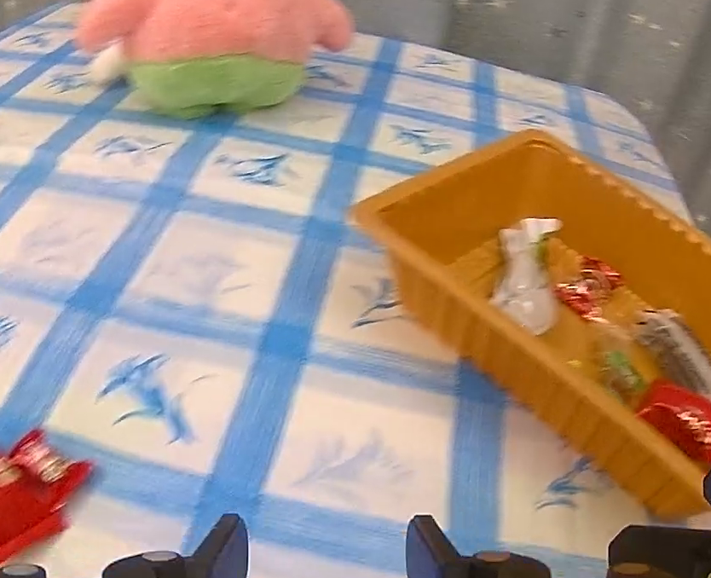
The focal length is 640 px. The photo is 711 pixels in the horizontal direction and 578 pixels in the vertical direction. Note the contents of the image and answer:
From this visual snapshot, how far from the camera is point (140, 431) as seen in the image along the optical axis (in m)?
0.299

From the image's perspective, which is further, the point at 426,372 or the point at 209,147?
the point at 209,147

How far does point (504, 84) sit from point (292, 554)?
0.609 m

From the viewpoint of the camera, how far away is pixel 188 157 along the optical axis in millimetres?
480

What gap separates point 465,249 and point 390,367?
12.1cm

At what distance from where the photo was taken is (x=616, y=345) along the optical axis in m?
0.381

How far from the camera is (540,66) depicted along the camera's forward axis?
2.682 ft

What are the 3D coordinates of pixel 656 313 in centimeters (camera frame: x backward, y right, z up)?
(-40.2, 20.6, -1.2)

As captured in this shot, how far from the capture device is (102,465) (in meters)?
0.281

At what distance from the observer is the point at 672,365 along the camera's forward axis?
14.70 inches

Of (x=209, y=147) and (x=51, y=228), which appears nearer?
(x=51, y=228)

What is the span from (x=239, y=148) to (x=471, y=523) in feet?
1.131

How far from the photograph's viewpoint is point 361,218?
346 mm

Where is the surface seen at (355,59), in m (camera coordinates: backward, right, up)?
(-0.696, 0.002, 0.263)

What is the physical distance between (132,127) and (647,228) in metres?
0.417

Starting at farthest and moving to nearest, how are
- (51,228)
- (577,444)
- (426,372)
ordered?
(51,228)
(426,372)
(577,444)

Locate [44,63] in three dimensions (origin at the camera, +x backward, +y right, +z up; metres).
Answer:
(-0.602, -0.328, 0.254)

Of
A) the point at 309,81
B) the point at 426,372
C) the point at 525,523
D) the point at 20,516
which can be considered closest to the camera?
the point at 20,516

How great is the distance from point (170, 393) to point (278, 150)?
0.254 m

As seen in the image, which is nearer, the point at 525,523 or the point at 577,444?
the point at 525,523

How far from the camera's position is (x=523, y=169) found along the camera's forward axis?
46.0 centimetres

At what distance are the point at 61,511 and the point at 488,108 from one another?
1.850 feet

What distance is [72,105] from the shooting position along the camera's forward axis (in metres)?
0.534
